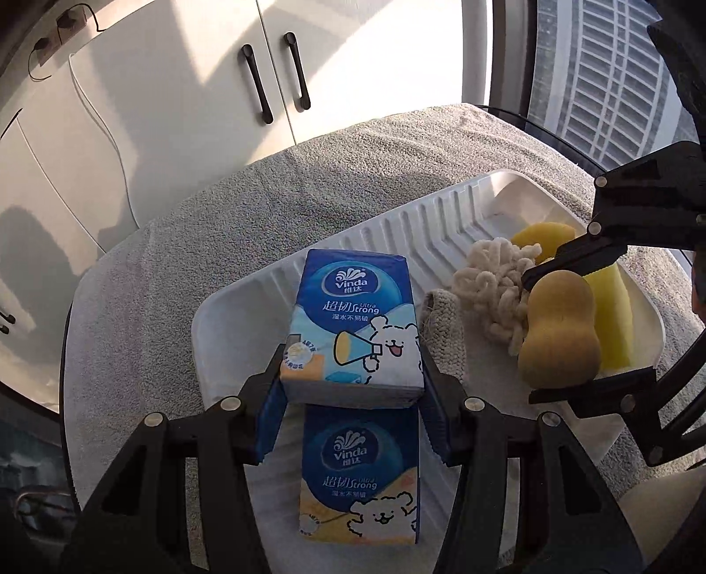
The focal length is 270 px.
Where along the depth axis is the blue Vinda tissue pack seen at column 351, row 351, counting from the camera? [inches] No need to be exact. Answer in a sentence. Measured from the camera, the blue Vinda tissue pack seen at column 351, row 351 is 4 inches away.
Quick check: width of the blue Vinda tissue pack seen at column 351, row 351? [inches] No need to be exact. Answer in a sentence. For the blue Vinda tissue pack seen at column 351, row 351, the width is 2 inches.
